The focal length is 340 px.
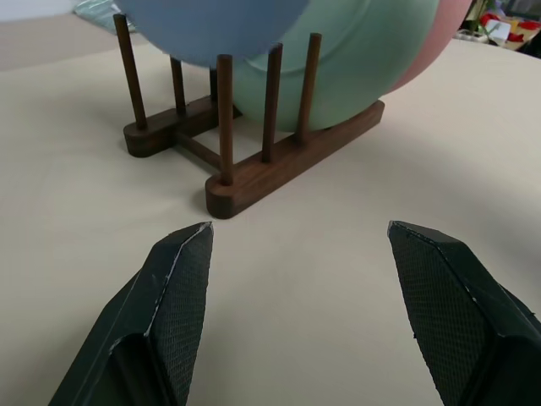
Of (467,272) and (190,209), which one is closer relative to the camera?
(467,272)

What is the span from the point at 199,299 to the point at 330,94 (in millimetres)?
186

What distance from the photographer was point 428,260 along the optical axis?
3.11 inches

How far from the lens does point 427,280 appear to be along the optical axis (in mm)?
80

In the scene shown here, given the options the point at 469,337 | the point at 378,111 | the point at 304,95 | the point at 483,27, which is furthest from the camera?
the point at 483,27

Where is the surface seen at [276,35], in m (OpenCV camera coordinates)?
(0.003, -0.083, 0.161)

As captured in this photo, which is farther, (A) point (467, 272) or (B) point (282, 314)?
(B) point (282, 314)

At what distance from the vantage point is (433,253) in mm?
77

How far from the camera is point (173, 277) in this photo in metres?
0.07

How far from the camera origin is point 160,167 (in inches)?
10.07

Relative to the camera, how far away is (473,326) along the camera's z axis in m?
0.06

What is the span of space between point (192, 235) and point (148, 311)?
0.091 feet

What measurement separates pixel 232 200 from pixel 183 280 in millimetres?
131

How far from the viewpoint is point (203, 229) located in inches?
3.73

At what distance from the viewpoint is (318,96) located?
234mm

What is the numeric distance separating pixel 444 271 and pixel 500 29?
1292 mm

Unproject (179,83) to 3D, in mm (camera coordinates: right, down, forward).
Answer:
(-73, -98, 266)

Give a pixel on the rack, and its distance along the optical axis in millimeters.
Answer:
[279,165], 232 millimeters
